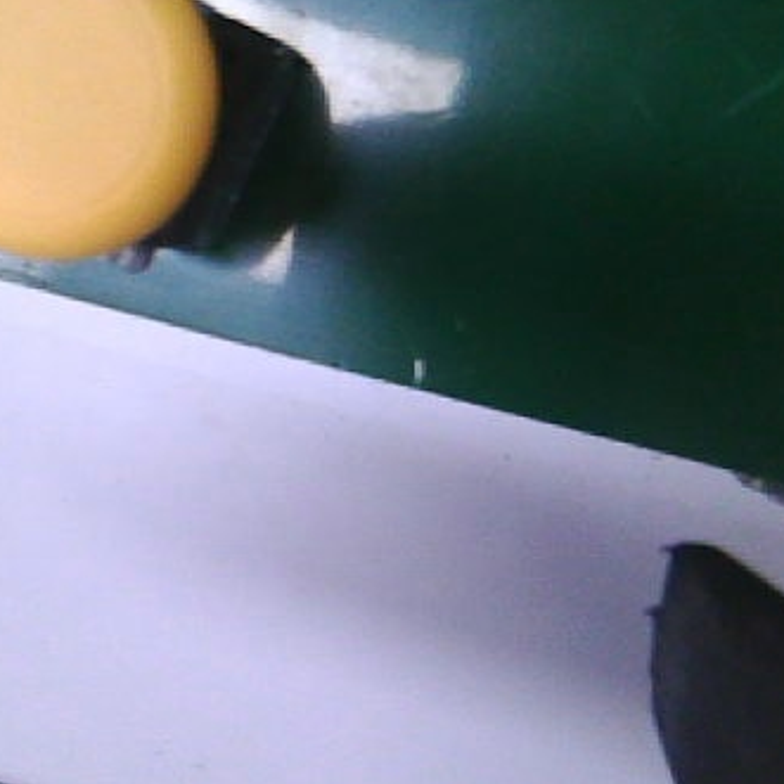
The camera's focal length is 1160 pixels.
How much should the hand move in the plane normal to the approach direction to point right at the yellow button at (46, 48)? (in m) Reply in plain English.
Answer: The sideways and vertical offset from the gripper's axis to the yellow button at (46, 48) is 0.025m left and 0.056m up.
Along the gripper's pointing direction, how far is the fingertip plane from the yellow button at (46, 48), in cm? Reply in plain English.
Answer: Measured along the approach axis, the fingertips are short of the yellow button at (46, 48) by 1.6cm.
